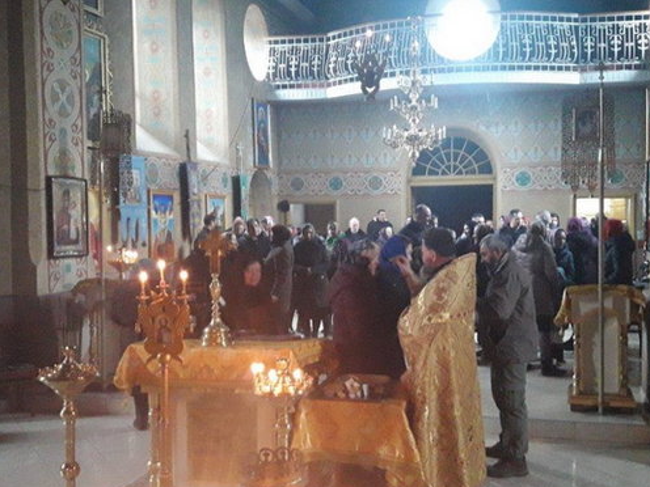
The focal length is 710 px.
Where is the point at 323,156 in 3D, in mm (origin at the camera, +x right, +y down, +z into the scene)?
(-37, -1951, 15886)

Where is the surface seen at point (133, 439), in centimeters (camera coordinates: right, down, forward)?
(-157, 160, 591)

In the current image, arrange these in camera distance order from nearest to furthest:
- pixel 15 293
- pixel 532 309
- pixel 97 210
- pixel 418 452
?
pixel 418 452 → pixel 532 309 → pixel 15 293 → pixel 97 210

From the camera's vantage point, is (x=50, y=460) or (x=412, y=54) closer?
(x=50, y=460)

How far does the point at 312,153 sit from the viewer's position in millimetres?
15946

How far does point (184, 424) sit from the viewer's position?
4.34 metres

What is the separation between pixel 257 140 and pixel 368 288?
35.7 ft

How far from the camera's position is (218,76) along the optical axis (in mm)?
13324

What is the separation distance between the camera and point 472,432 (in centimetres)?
431

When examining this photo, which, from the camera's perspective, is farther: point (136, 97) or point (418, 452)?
point (136, 97)

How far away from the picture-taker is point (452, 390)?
4047mm

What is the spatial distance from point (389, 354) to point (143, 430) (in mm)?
2815

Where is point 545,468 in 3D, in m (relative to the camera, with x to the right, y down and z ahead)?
(1.60, 1.63, 5.07)

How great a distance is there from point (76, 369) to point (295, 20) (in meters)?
15.1

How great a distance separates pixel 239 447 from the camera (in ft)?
13.9

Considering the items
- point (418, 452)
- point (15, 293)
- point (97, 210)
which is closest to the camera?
point (418, 452)

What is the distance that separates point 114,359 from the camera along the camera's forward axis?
709cm

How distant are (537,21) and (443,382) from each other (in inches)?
464

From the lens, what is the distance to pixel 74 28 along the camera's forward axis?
25.1ft

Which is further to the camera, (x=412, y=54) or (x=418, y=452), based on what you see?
(x=412, y=54)

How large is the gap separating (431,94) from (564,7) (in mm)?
3814

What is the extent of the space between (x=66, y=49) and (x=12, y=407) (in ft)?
12.1

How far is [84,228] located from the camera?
7955 millimetres
